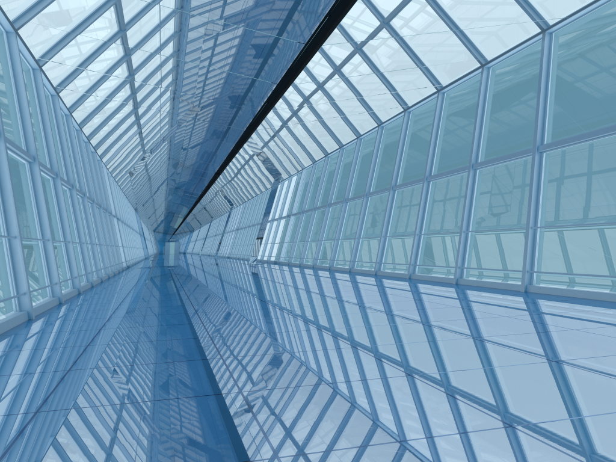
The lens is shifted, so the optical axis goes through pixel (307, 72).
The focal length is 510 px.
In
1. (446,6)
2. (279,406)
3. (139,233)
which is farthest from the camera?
(139,233)

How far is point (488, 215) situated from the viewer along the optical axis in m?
39.3

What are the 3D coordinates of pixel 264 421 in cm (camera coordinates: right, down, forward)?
(-20, 157, 229)

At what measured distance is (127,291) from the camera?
9879 millimetres

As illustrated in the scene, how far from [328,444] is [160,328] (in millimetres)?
3657

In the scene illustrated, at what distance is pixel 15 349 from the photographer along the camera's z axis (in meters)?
4.16

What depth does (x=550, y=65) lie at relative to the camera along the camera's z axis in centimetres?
928

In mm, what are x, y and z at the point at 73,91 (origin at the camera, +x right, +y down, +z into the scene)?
(-5600, 465, 12172)

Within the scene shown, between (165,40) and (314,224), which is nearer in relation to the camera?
(165,40)

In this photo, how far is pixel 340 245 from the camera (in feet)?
106

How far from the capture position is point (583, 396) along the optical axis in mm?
2532

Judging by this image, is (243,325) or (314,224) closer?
(243,325)

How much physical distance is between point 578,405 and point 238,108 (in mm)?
9266

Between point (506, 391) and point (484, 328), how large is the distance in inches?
84.4

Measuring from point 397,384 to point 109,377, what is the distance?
177cm

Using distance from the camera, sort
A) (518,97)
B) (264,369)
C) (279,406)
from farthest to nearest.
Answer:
(518,97) → (264,369) → (279,406)

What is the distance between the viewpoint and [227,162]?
18410mm

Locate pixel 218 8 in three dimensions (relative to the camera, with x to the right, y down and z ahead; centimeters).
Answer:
(-121, -87, 687)

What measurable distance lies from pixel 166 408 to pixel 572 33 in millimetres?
56412

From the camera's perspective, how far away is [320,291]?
28.8ft

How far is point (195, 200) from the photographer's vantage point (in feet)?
103

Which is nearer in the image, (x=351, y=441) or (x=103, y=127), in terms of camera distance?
(x=351, y=441)

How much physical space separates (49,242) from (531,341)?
23.6ft
